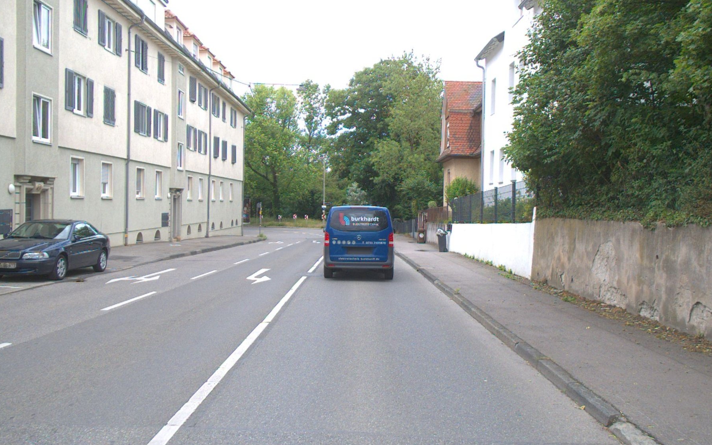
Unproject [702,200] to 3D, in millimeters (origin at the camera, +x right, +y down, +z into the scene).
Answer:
(4627, -282, 8560)

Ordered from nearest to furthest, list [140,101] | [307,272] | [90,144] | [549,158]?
[549,158], [307,272], [90,144], [140,101]

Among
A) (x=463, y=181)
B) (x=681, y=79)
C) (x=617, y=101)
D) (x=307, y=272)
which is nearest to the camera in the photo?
(x=681, y=79)

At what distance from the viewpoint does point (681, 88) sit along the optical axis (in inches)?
337

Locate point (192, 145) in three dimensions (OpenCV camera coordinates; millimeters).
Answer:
(-10425, -4665, 40556)

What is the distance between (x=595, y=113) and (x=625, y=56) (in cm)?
106

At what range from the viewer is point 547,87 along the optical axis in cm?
1274

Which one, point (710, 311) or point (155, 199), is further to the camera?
point (155, 199)

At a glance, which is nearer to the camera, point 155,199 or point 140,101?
point 140,101

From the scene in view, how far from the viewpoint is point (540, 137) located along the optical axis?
13.0 m

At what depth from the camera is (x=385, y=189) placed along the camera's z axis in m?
62.8

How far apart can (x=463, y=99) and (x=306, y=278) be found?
2525 cm

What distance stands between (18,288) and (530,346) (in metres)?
11.3

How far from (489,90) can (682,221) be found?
2022 centimetres

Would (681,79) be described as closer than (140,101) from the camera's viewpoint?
Yes

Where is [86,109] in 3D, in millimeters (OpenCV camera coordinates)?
(-10322, -4131, 24394)

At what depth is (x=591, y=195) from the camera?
40.9 ft

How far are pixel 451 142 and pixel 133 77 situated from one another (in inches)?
731

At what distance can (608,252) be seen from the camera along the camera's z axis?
458 inches

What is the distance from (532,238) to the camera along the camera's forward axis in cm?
1645

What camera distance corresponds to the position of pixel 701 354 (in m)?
7.33

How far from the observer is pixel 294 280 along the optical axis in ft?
53.4

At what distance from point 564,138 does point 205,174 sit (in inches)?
1369
